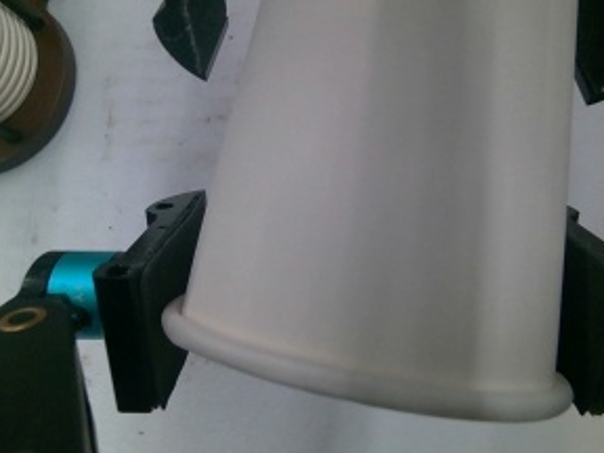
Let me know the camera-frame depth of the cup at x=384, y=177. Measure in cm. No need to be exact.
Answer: Roughly 7 cm.
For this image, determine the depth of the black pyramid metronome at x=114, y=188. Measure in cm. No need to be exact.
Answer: Not found.
